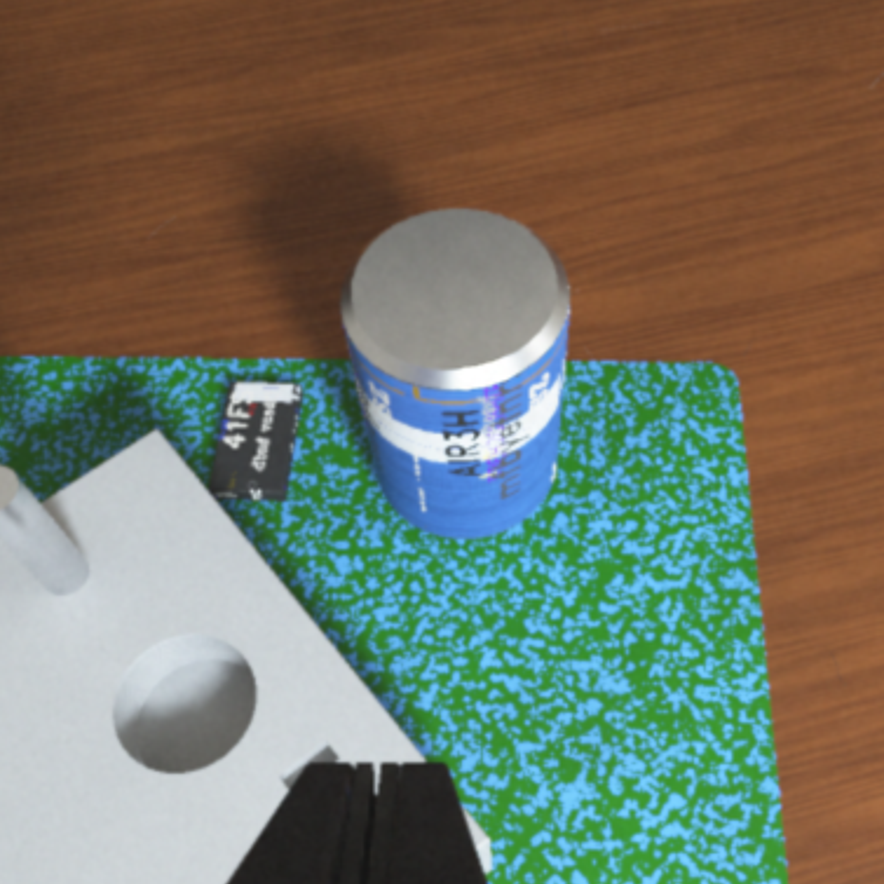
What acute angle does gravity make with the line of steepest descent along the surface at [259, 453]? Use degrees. 90
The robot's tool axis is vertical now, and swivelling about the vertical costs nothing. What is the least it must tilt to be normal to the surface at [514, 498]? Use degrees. 90
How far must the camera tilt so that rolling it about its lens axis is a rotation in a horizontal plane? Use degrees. 32
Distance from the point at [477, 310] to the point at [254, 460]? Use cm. 13.9
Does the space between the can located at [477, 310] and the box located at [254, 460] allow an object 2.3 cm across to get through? yes
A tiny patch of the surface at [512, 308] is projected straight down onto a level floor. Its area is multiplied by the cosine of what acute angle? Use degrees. 0
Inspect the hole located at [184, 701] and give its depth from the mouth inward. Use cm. 2.4
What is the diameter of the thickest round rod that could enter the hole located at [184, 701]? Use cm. 4.6
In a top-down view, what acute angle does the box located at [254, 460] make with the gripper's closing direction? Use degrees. 86
